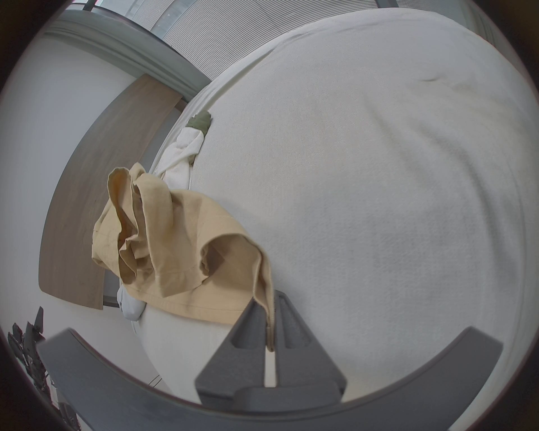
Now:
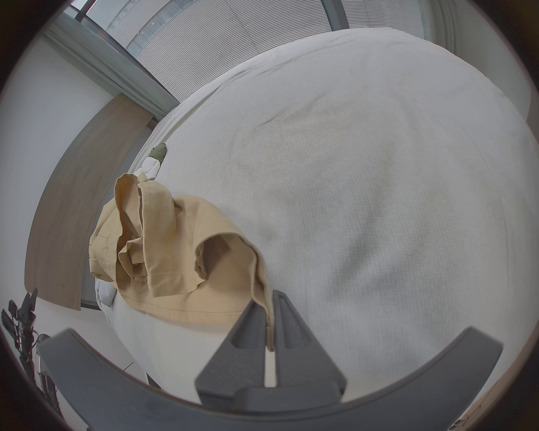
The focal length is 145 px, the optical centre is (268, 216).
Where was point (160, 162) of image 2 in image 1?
[203, 133]
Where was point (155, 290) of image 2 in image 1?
moved
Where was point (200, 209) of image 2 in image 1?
moved
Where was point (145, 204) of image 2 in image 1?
moved
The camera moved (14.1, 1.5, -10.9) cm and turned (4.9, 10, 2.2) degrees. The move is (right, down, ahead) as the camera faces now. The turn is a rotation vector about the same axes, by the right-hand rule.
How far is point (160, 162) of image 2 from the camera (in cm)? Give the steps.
Match in image 1: (203, 133)
Lens distortion: too large to triangulate
Depth ≈ 38.0 cm
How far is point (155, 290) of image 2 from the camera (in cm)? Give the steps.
Match in image 1: it moved, so can't triangulate
Depth ≈ 9.9 cm
